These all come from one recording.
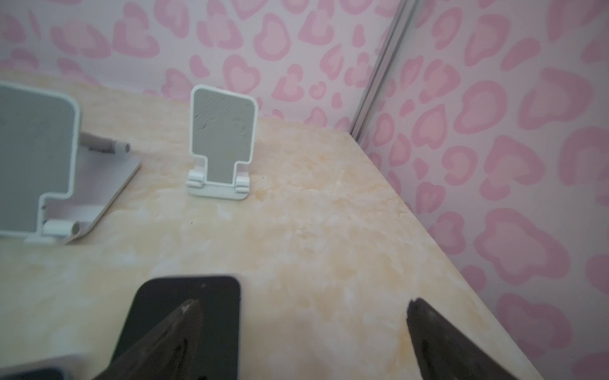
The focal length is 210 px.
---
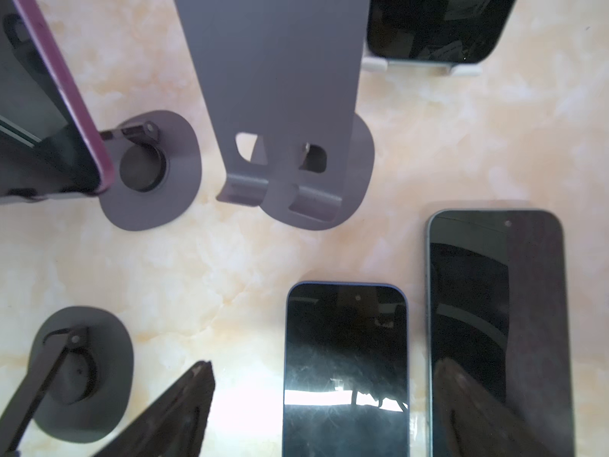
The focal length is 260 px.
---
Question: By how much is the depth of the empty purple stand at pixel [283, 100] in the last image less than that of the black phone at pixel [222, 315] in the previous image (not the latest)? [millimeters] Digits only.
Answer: 61

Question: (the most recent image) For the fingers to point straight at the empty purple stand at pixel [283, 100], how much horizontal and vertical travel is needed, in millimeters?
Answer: left: 12; up: 85

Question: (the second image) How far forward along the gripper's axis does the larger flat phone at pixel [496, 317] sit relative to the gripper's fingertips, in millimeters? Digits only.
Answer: 42

